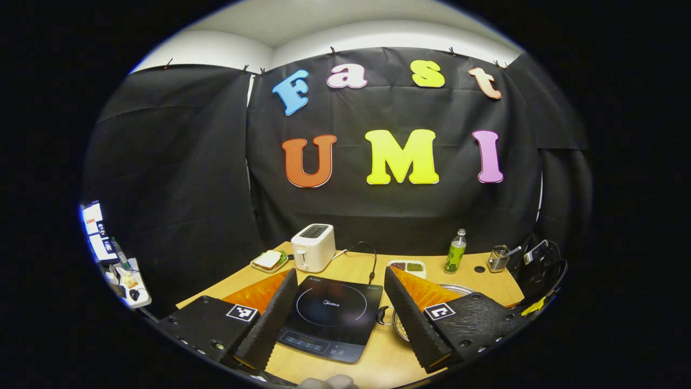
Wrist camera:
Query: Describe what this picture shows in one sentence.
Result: A fisheye view shows a gripper's two jaws over a wooden table with a black cooktop, a white toaster and a green bottle, in front of a black curtain with colourful letters reading "Fast UMI".
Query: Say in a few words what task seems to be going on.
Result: Probably a tabletop cooking or breakfast task
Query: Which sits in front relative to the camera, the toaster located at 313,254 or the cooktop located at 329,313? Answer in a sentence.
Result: Of the toaster located at 313,254 and the cooktop located at 329,313, the lower depth value goes to the cooktop.
